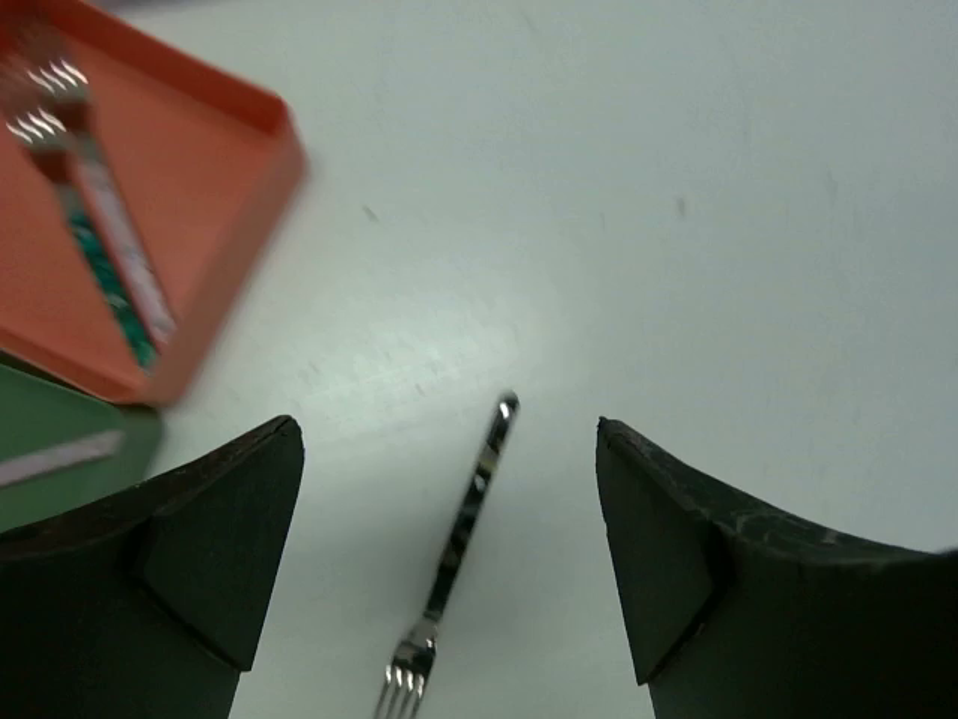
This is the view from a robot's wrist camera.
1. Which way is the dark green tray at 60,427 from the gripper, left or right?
left
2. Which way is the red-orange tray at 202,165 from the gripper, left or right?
left
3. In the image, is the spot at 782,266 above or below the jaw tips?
above
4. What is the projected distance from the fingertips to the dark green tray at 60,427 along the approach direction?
roughly 10.4 cm
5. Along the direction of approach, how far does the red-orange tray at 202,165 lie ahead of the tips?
roughly 25.0 cm
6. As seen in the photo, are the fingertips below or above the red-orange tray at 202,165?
below
